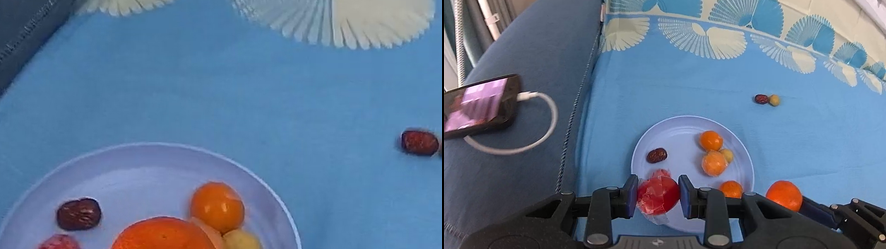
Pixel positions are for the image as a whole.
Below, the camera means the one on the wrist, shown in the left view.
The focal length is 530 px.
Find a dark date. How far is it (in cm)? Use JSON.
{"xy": [79, 214], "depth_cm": 36.3}
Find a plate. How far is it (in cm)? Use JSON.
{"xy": [141, 164], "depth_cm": 40.1}
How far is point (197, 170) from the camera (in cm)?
39.2
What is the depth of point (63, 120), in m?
0.465
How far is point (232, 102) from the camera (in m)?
0.475
